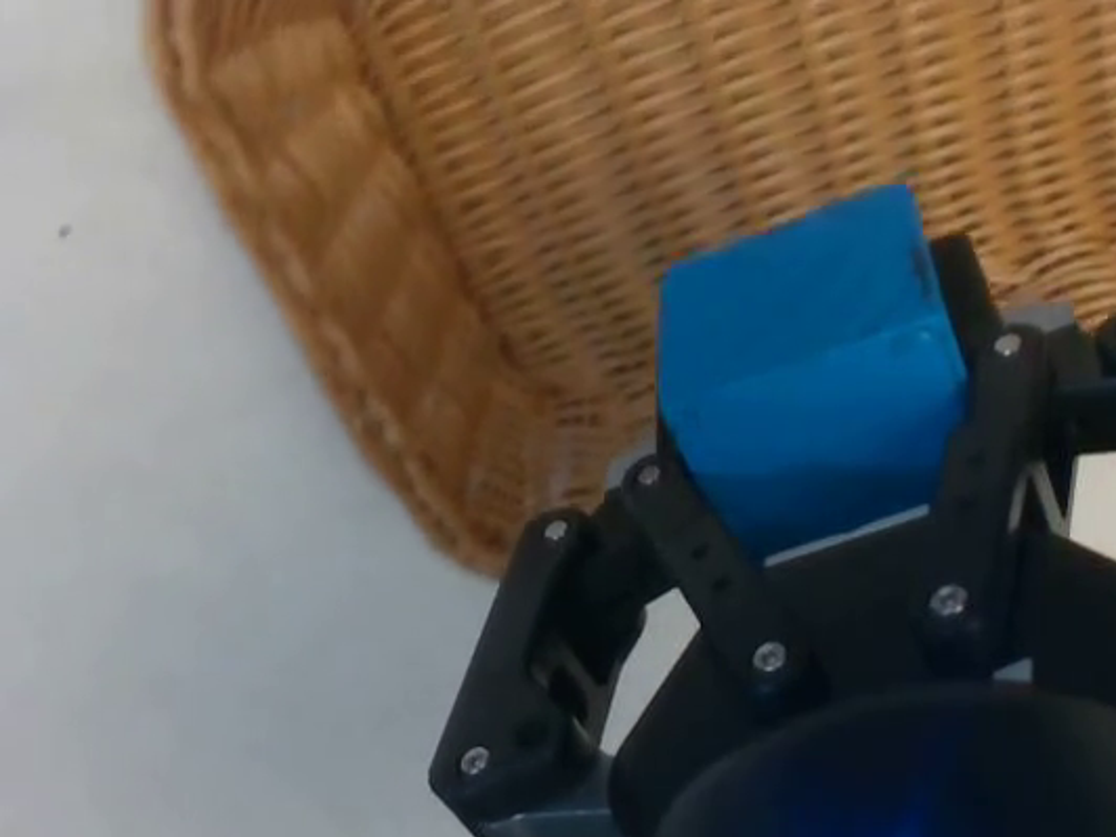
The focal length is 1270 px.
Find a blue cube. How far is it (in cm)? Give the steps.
Position in the image: (777, 410)
Edge pixels: (667, 425), (952, 330)
Size in the image = sqrt((952 - 667)^2 + (425 - 330)^2) = 300 px
Actual size ≈ 4.1 cm
Depth = focal length * actual size / size in the image = 1270 * 4.1 / 300 = 17.4 cm
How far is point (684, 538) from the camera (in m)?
0.165
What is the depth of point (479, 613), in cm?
45.3
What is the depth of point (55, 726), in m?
0.482
